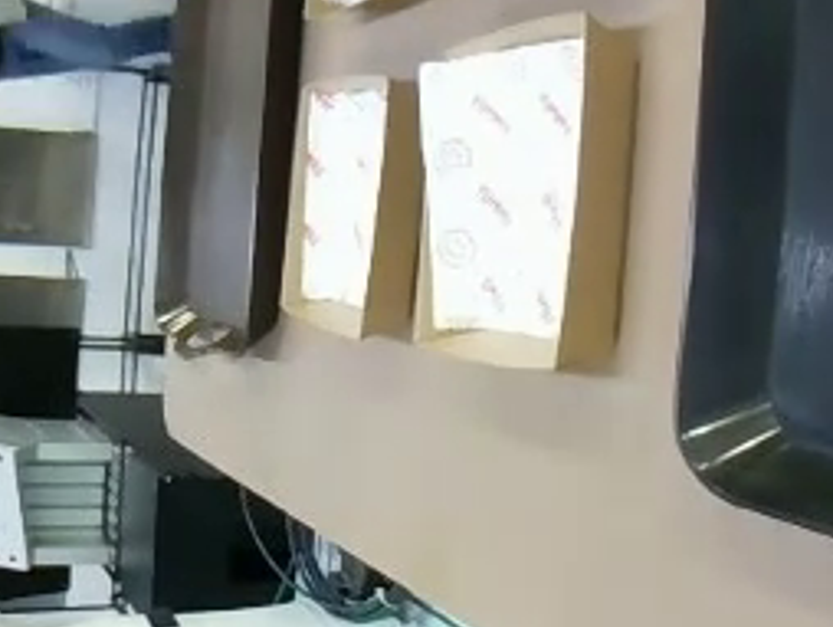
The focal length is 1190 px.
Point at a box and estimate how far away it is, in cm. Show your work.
Location: (529, 149)
Edges: (521, 365), (529, 24)
Apparent size = √((529 − 521)² + (365 − 24)²) = 341 px
Actual size ≈ 15.3 cm
Depth = focal length × actual size ÷ apparent size = 1190 × 15.3 ÷ 341 = 53.4 cm
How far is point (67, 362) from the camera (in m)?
2.49
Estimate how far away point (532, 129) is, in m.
0.51
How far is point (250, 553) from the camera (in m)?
1.84
